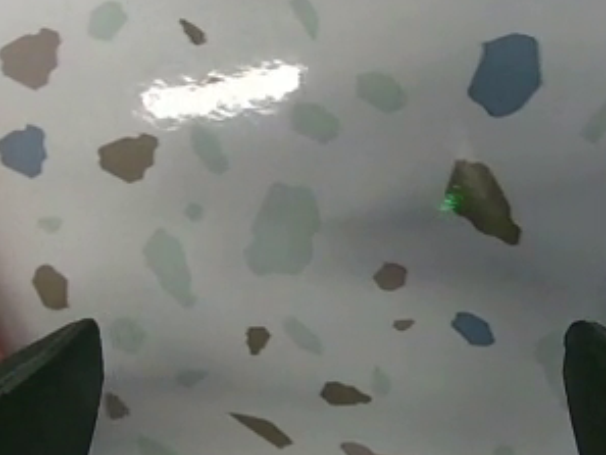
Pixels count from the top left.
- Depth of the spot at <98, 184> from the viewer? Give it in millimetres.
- Looks like 195 mm.
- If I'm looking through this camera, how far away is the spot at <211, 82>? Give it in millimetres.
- 166 mm from the camera.
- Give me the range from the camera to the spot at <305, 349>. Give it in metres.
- Depth: 0.193 m.
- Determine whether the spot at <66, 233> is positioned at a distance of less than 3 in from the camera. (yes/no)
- no
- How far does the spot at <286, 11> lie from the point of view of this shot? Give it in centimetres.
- The depth is 15.1 cm.
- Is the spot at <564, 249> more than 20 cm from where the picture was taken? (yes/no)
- no
